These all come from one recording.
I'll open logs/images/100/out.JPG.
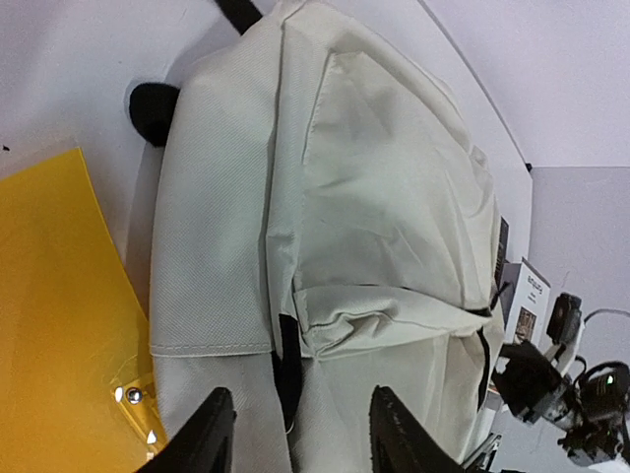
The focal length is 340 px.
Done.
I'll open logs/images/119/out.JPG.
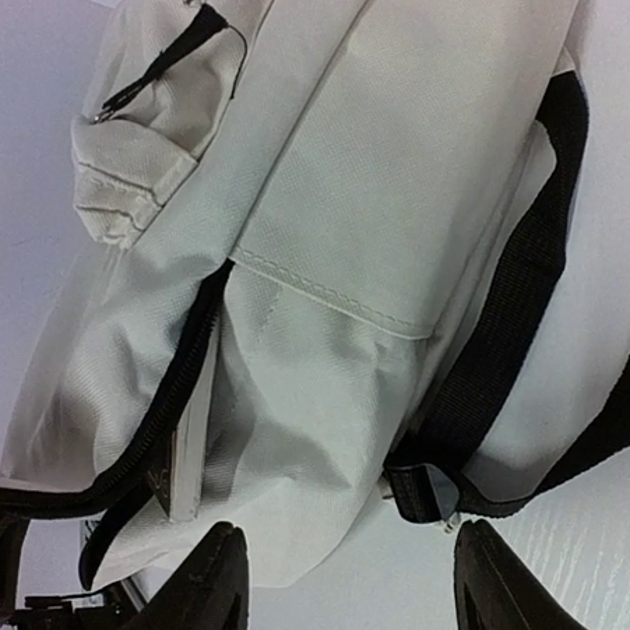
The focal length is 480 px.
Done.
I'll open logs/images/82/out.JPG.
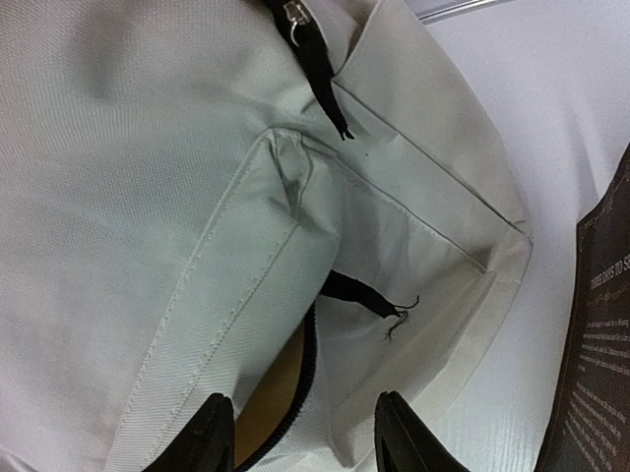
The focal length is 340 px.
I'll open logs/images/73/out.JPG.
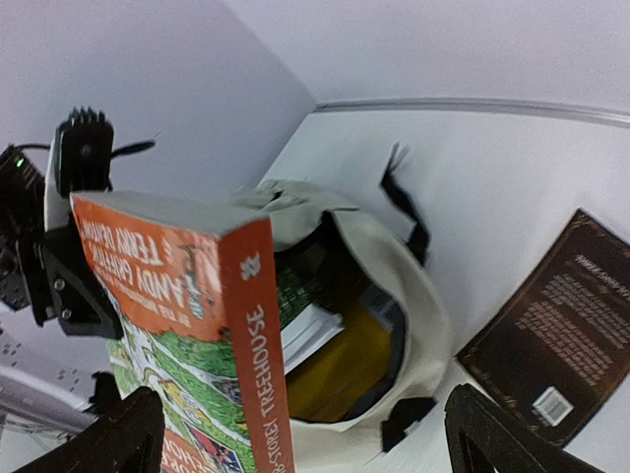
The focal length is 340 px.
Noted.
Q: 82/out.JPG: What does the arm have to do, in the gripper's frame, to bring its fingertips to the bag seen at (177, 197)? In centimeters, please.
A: Travel 5.3 centimeters to the left, 4.5 centimeters up and 5.9 centimeters forward.
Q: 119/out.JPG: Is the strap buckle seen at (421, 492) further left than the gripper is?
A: no
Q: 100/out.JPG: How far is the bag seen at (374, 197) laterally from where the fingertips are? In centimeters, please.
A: Around 4.2 centimeters to the right.
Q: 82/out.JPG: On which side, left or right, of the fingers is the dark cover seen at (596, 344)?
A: From what I can see, right.
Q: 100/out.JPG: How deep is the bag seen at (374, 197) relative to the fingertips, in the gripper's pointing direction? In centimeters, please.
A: I'd say 13.3 centimeters.
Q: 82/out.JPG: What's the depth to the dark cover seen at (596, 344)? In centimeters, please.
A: Maybe 13.8 centimeters.
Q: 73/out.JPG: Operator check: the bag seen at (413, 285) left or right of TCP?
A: The answer is right.
